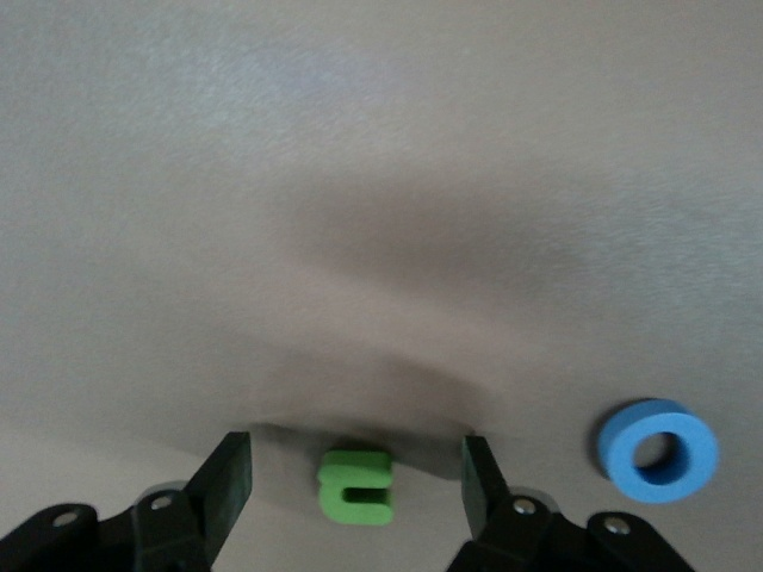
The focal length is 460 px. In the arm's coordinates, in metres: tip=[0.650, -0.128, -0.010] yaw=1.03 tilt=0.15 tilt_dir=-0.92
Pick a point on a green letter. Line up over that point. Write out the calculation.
Green letter: pixel (355, 486)
Going straight down, the gripper lands at: (356, 465)
Error right in the picture ≈ 0.002 m
Error up in the picture ≈ 0.001 m
Picture right, in the arm's axes = (cos(yaw), sin(yaw)) = (cos(1.03), sin(1.03)) = (0.515, 0.857)
Picture up, in the arm's axes = (-sin(yaw), cos(yaw)) = (-0.857, 0.515)
Move = error right · picture right + error up · picture up = 0.002 · (0.515, 0.857) + 0.001 · (-0.857, 0.515) = (0.000, 0.002) m
Target = tip + move = (0.650, -0.128) + (0.000, 0.002) = (0.650, -0.126) m
Distance to move = √(0.000² + 0.002²) = 0.002 m
Lined up to begin with (within 0.02 m)? 0.002 < 0.02, so yes
